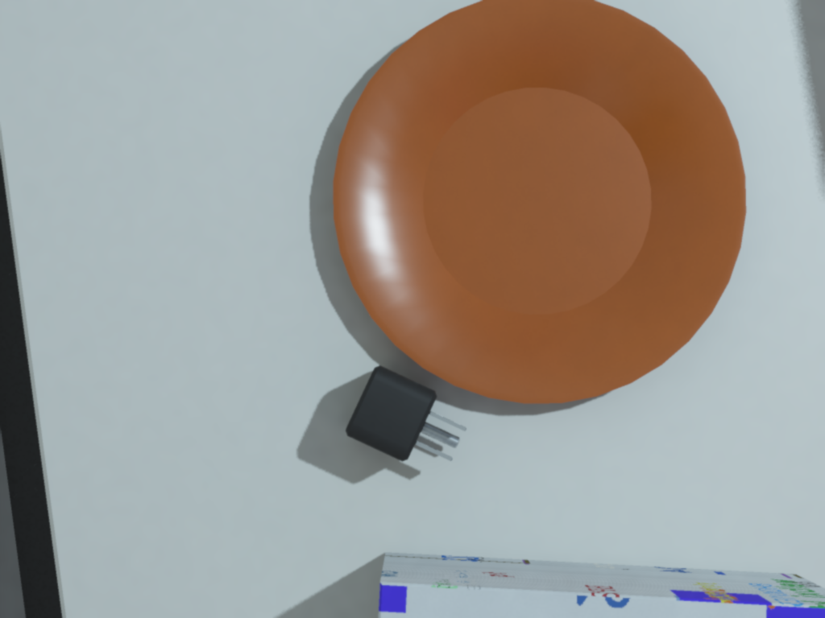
Guess how far point (710, 293) is from the lens. Answer: 24.3in
Looking at this photo, what's the depth of point (382, 260)? Answer: 24.4in
Let me know the depth of the plug seen at (397, 416). Answer: 23.4in
